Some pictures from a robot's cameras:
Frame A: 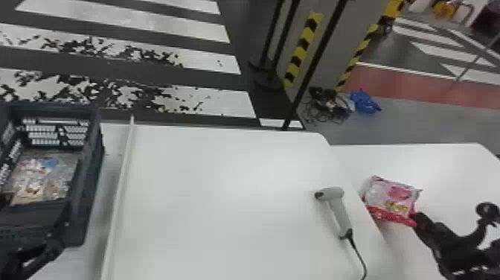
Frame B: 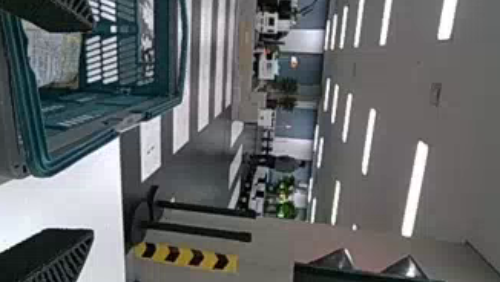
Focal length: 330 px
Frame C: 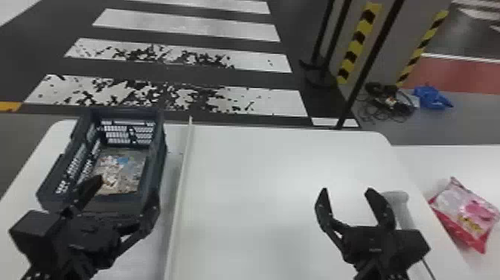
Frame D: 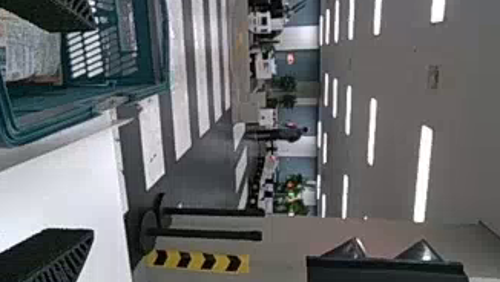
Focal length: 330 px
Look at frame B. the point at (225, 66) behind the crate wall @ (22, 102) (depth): 5.4 m
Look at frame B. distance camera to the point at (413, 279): 1.7 m
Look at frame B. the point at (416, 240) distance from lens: 3.0 m
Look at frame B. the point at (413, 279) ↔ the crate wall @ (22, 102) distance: 1.9 m
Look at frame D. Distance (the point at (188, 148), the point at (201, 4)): 1.9 m
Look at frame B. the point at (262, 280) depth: 2.5 m
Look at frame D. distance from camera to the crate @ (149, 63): 0.4 m
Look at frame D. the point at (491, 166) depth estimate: 2.8 m
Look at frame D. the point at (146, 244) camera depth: 2.5 m
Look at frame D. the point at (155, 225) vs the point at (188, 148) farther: the point at (188, 148)
